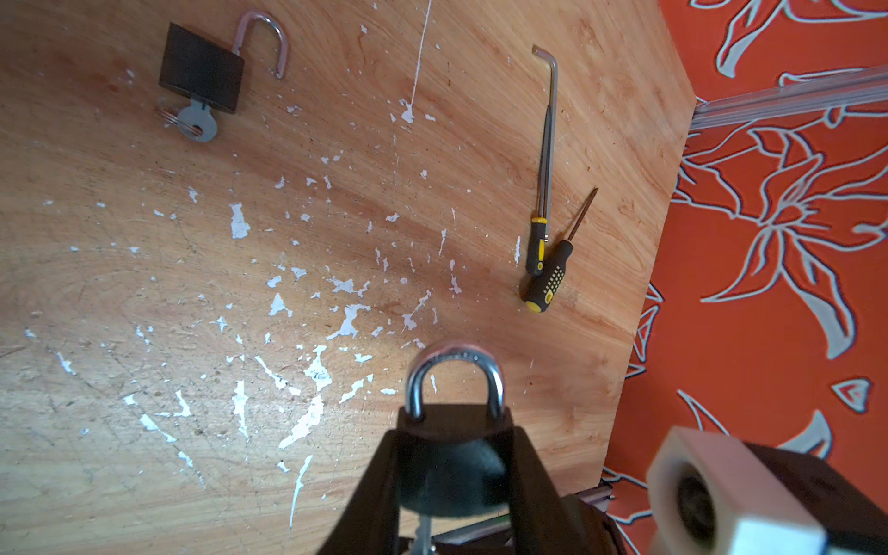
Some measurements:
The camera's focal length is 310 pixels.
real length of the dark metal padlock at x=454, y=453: 0.045 meters
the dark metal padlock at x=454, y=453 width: 0.030 meters
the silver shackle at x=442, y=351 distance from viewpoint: 0.084 meters
